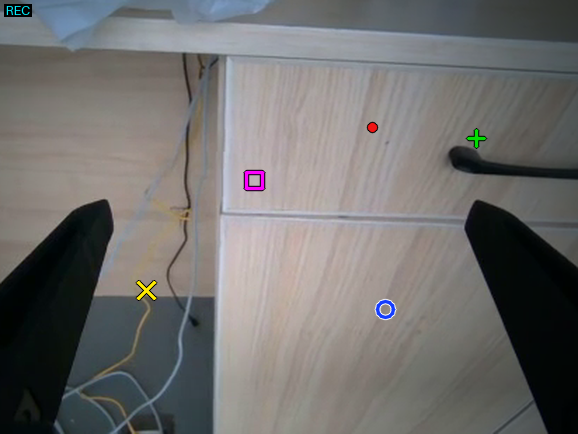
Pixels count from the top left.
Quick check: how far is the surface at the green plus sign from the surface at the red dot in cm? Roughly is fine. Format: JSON {"result_cm": 7}
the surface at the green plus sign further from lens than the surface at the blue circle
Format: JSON {"result": false}
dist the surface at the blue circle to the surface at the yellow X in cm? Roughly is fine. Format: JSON {"result_cm": 92}
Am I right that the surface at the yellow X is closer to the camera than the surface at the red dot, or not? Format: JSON {"result": false}
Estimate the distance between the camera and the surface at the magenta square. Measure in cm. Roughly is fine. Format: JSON {"result_cm": 35}
